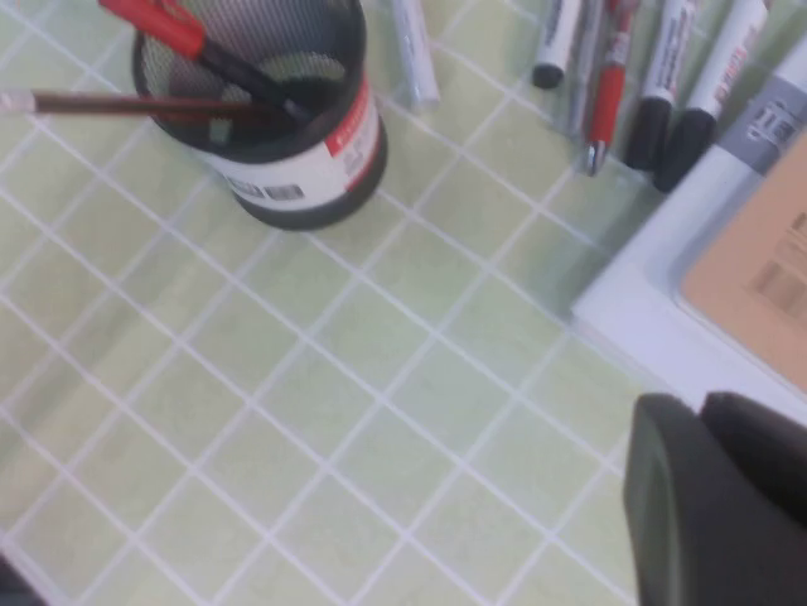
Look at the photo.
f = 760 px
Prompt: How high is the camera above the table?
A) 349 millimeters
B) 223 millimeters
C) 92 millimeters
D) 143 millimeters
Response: A

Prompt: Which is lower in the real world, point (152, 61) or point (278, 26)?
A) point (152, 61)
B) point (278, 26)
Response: B

